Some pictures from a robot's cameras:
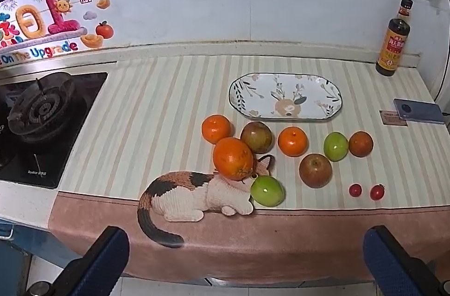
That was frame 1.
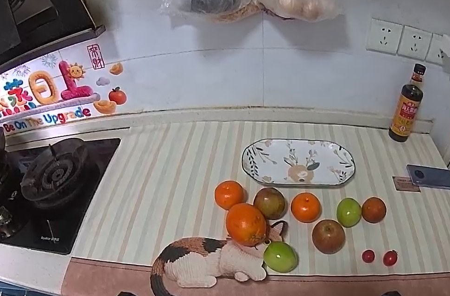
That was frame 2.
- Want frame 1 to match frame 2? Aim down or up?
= up
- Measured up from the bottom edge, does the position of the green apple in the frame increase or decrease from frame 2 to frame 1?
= increase
